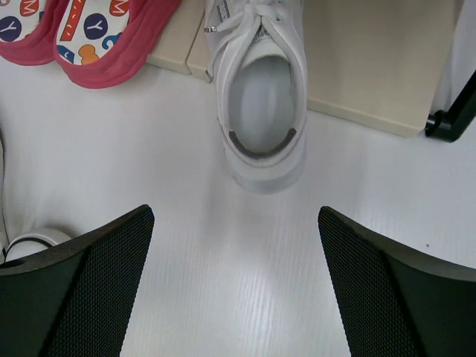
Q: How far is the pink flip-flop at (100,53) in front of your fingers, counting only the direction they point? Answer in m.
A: 0.165 metres
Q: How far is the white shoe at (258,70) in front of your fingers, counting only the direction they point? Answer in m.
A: 0.115 metres
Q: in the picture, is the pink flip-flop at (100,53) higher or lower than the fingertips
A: higher
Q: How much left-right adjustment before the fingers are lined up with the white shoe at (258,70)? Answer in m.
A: 0.016 metres right
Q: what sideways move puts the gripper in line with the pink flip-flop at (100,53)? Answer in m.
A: 0.120 metres left
